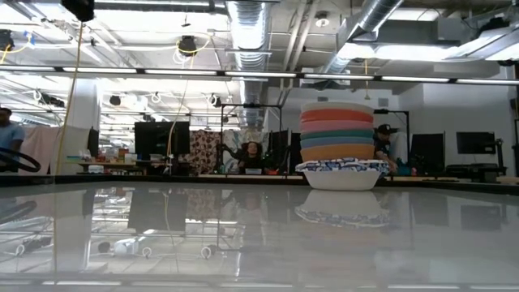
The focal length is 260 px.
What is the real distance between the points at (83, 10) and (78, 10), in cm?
0.7
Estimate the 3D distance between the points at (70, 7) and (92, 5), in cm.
4.0
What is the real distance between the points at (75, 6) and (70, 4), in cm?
0.8
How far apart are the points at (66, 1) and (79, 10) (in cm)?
2.0
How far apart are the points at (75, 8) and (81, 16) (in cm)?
1.5
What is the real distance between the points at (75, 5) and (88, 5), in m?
0.04
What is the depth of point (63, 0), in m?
0.42
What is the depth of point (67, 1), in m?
0.41
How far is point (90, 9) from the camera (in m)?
0.45
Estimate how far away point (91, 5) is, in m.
0.45
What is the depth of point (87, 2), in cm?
45.4
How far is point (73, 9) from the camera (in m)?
0.42
